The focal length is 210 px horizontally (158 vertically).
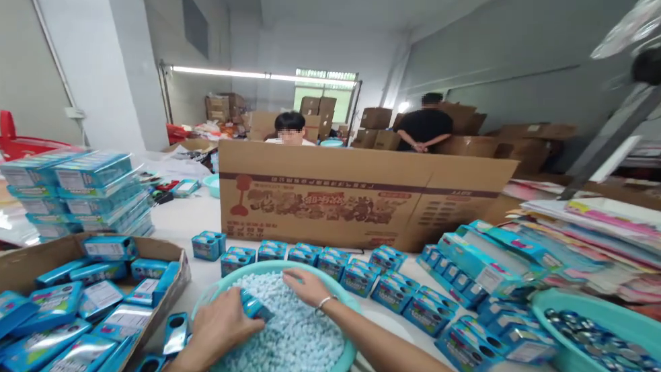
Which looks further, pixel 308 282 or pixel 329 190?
pixel 329 190

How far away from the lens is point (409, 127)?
3.139m

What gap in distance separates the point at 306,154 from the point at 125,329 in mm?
693

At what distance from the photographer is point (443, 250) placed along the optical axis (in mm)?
785

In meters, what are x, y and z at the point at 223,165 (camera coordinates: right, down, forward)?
(-0.337, -0.085, 0.613)

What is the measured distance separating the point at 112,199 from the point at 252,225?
0.437 metres

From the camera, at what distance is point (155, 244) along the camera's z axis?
0.494 m

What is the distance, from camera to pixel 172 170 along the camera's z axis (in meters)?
1.309

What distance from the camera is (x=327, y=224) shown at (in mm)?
788

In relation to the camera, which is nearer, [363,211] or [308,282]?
[308,282]

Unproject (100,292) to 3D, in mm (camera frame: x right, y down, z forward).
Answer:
(-564, 351, 417)

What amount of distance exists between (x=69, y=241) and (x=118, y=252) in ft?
0.524

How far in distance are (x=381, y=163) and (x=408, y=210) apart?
0.854 feet

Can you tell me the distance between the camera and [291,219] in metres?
0.750

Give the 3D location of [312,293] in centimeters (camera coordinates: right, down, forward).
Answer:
(-3.8, 28.2, 41.3)

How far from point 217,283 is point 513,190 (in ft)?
4.551

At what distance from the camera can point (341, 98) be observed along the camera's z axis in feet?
25.530

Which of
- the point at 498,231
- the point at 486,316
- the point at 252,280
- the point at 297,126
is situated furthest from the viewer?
the point at 297,126

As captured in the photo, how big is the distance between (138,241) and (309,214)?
51.9 centimetres

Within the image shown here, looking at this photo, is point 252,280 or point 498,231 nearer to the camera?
point 252,280

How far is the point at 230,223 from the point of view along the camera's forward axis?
737 millimetres

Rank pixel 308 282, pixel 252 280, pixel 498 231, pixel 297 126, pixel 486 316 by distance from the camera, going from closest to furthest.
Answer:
pixel 308 282
pixel 252 280
pixel 486 316
pixel 498 231
pixel 297 126

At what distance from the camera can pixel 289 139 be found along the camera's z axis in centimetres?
124.1
